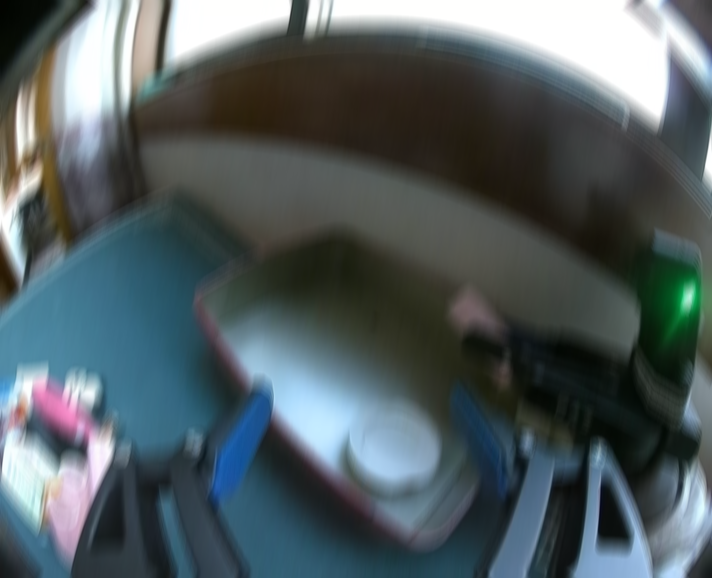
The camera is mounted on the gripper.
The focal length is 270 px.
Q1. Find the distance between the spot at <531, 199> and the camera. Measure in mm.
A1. roughly 153 mm

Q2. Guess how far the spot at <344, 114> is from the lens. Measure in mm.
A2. roughly 188 mm

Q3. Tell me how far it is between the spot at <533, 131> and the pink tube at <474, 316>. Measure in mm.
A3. roughly 138 mm

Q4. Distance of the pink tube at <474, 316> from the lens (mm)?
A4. roughly 181 mm

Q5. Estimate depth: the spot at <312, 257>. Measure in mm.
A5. roughly 267 mm

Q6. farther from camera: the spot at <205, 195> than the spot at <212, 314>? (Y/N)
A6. Y

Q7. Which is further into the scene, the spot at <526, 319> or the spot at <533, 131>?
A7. the spot at <526, 319>

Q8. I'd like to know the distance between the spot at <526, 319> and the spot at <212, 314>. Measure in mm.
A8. roughly 276 mm

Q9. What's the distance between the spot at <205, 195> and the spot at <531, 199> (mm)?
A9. roughly 456 mm

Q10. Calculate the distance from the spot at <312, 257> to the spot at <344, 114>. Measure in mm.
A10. roughly 142 mm

